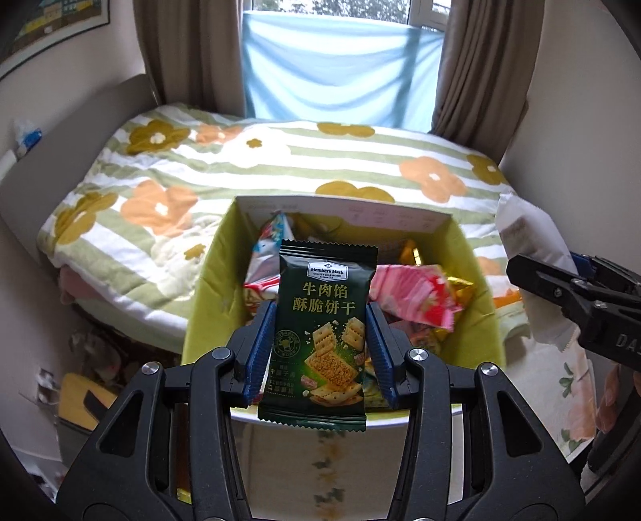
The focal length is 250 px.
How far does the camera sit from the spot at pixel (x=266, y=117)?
1194 millimeters
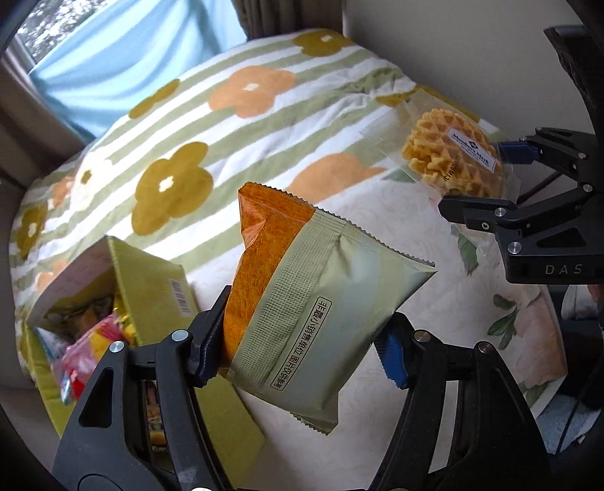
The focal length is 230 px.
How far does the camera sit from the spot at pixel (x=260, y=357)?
78 millimeters
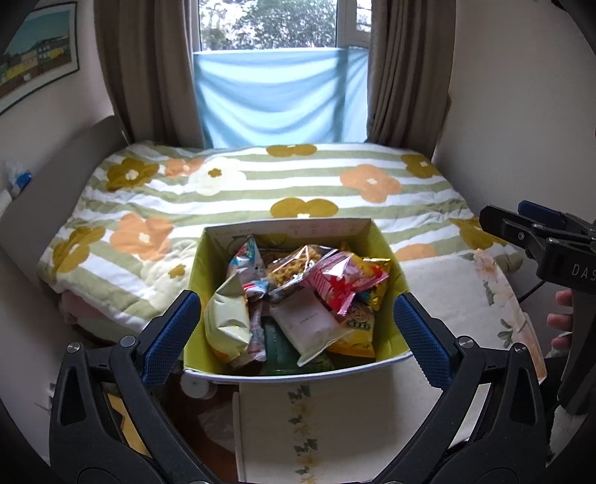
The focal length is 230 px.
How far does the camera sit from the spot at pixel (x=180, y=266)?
640 millimeters
